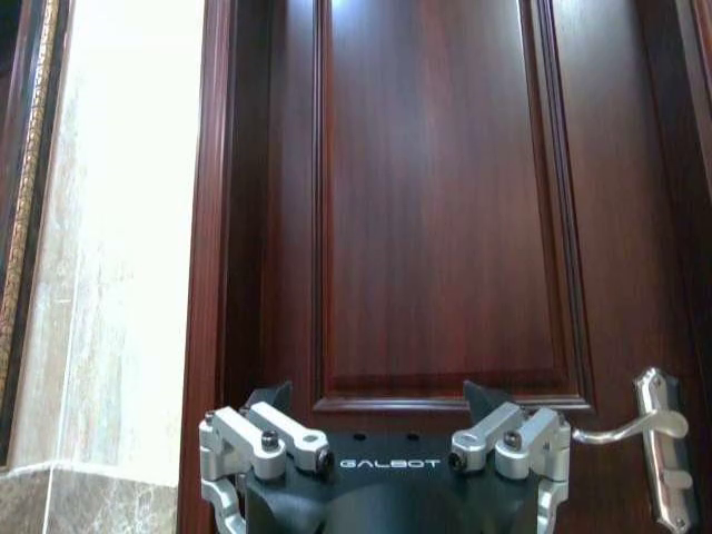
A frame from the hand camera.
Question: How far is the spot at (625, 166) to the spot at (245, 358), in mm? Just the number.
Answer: 637

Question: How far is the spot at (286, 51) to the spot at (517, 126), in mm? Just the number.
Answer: 496

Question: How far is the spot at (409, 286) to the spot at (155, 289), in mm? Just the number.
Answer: 492

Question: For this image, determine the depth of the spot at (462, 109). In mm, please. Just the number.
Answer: 602

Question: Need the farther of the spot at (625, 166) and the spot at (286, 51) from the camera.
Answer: spot at (286, 51)

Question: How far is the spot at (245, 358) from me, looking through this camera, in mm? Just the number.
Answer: 645

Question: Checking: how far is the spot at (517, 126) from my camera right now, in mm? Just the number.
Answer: 563

